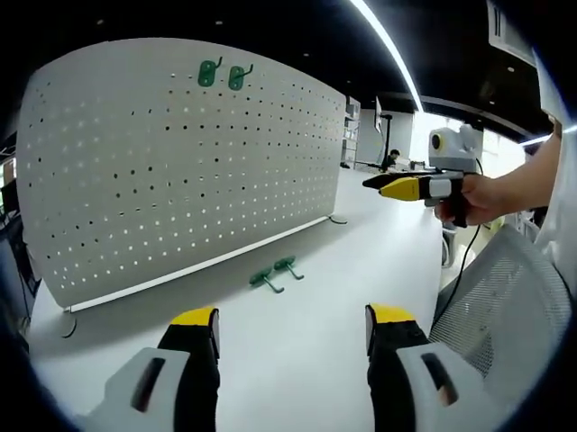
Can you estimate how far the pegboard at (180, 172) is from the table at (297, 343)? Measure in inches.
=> 10.6 inches.
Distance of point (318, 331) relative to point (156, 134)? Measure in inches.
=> 12.9 inches.
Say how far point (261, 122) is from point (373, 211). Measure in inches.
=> 21.4 inches.
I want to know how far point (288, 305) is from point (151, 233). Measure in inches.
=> 8.8 inches.
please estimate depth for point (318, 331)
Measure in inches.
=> 8.2 inches.
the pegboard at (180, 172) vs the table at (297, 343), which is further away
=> The pegboard.
